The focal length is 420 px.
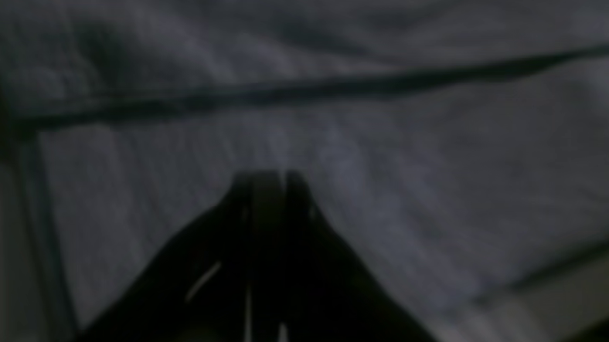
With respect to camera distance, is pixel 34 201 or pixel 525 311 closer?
pixel 34 201

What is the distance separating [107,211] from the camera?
121 millimetres

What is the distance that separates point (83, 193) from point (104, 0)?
6.0 centimetres

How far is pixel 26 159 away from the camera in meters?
0.114

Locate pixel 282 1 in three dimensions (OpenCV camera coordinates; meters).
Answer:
(-0.008, -0.059, 0.155)

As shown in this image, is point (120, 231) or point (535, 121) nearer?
point (120, 231)

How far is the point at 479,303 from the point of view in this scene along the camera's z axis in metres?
0.167

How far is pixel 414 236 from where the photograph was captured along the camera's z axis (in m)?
0.162

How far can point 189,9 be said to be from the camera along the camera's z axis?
0.141 metres

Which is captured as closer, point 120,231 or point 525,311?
point 120,231

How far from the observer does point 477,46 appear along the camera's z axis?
18.9 centimetres

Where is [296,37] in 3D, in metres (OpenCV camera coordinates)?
(-0.003, -0.047, 0.156)

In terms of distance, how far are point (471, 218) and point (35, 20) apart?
167 millimetres

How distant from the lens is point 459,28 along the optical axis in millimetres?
187

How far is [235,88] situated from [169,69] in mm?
22

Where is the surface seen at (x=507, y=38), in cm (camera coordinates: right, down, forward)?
(8.7, -5.6, 19.7)

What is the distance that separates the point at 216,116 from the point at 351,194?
0.182 feet

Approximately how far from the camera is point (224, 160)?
0.453 feet

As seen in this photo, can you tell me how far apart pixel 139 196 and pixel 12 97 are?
0.045 meters

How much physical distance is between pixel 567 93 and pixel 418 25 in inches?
3.24

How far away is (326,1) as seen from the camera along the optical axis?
0.163 meters
